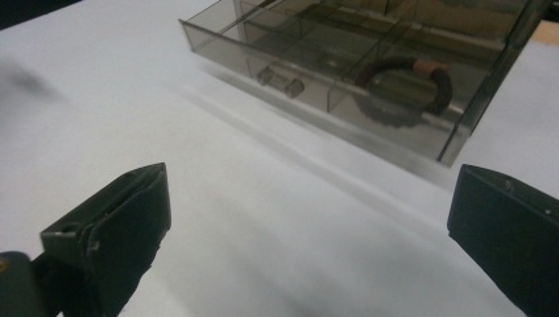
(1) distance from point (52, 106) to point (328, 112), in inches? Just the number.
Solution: 11
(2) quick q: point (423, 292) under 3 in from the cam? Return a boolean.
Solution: False
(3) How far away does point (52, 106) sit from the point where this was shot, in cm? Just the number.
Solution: 28
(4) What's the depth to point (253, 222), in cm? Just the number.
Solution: 18
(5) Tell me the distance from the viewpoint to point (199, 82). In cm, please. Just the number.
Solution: 29
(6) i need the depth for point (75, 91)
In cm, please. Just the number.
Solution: 29
